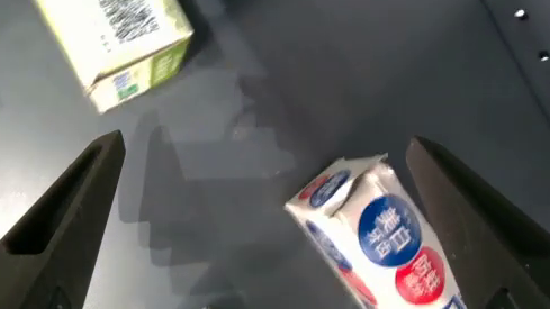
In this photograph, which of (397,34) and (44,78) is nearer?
(44,78)

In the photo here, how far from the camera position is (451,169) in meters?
0.106

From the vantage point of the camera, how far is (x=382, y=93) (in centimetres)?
20.0

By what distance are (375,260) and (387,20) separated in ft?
0.419

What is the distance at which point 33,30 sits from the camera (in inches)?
5.77

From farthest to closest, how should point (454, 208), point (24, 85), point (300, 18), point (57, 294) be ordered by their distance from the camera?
point (300, 18), point (24, 85), point (454, 208), point (57, 294)

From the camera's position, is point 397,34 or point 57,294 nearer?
point 57,294

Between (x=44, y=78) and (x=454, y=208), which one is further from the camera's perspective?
(x=44, y=78)

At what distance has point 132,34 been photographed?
4.38 inches

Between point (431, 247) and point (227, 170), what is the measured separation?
0.091 metres

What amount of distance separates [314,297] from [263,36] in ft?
0.432

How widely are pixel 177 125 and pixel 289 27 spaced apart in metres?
0.074

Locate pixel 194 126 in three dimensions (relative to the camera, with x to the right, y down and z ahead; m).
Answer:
(-0.038, -0.013, 0.169)

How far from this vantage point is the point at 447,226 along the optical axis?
0.104 meters

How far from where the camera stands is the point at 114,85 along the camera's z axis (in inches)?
5.00

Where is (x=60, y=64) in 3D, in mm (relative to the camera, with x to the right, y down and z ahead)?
(-93, -39, 150)

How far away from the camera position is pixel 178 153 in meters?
0.166

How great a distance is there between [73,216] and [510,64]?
0.793 ft

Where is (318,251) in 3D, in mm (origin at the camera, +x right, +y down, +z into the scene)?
(21, 48, 186)

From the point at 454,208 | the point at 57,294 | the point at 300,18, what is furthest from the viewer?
the point at 300,18

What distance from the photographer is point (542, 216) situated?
0.231m

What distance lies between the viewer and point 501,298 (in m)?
0.082
